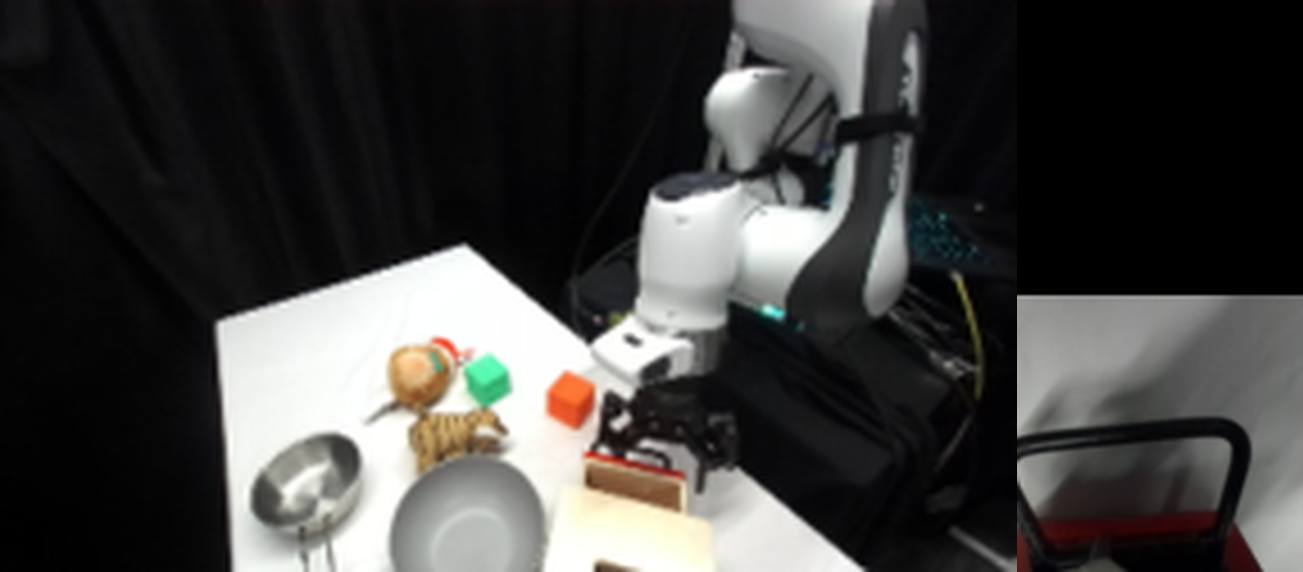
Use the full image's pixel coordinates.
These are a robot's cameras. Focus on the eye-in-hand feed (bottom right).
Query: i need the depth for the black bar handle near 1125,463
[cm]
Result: Around 18.9 cm.
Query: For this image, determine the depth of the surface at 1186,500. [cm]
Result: 20.2 cm or so.
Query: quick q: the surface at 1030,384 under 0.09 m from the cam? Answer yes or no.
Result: no
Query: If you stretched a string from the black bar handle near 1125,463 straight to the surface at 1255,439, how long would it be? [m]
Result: approx 0.069 m
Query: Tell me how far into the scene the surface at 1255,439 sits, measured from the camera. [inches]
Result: About 7.7 in from the camera.
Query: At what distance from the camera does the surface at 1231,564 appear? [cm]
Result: Somewhere near 15.0 cm.
